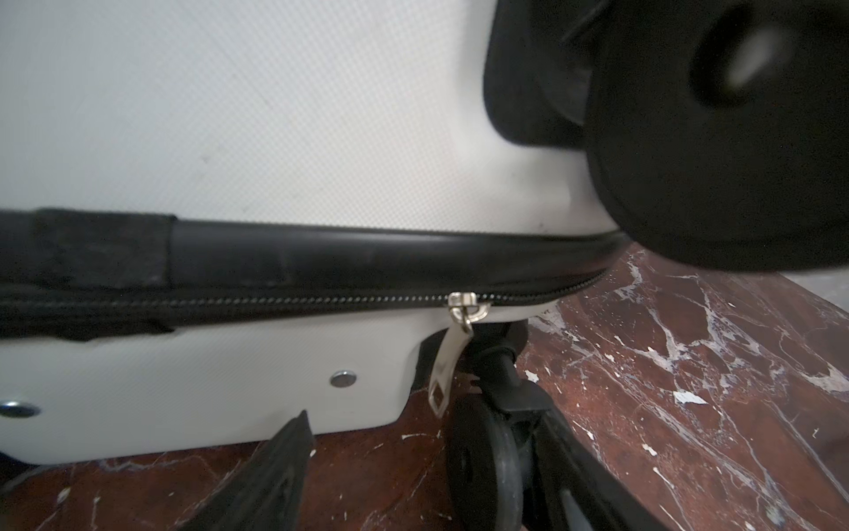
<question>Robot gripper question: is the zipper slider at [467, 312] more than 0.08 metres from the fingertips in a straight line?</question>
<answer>no</answer>
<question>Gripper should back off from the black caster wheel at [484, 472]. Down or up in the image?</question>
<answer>up</answer>
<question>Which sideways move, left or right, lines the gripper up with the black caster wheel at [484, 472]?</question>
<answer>right</answer>
